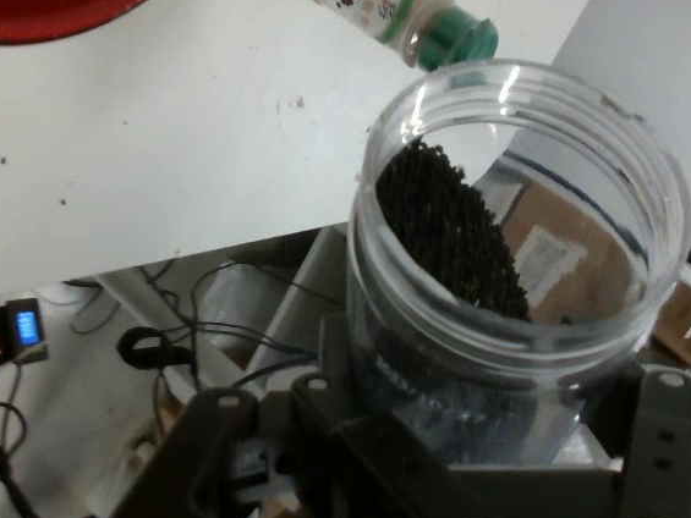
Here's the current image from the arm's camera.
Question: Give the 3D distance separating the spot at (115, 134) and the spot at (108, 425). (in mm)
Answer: The distance of the spot at (115, 134) from the spot at (108, 425) is about 1396 mm.

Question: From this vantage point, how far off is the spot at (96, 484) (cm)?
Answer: The spot at (96, 484) has a depth from the camera of 173.4 cm.

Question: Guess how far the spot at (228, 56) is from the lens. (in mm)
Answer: Looking through the camera, the spot at (228, 56) is about 374 mm away.

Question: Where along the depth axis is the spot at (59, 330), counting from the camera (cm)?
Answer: The range from the camera to the spot at (59, 330) is 129.8 cm.

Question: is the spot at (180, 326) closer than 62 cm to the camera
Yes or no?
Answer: no

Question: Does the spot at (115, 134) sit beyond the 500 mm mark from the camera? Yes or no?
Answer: no

